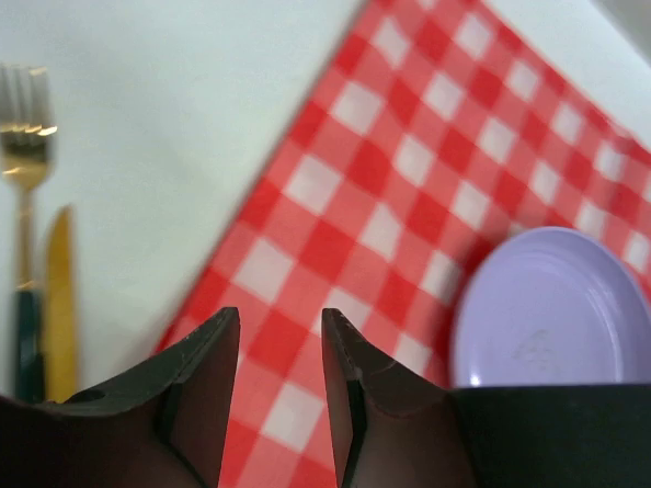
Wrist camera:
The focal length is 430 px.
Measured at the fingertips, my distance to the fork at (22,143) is 6.7in.
